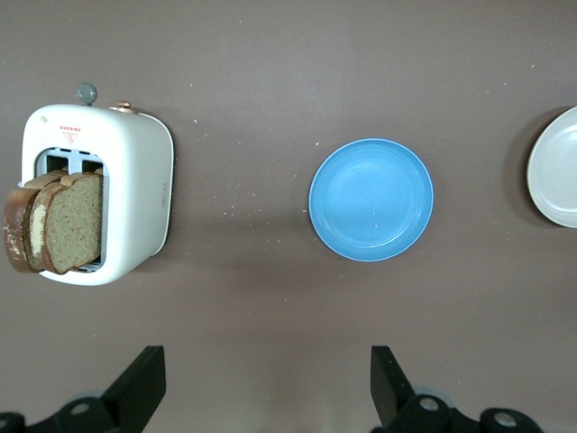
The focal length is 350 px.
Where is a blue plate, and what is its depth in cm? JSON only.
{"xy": [371, 188], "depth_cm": 57.1}
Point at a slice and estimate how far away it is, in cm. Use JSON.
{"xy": [67, 211], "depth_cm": 37.8}
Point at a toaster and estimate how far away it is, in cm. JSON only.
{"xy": [121, 140], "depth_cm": 40.6}
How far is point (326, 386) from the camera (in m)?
0.658
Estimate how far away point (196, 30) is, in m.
0.525
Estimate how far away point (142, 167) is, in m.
0.448
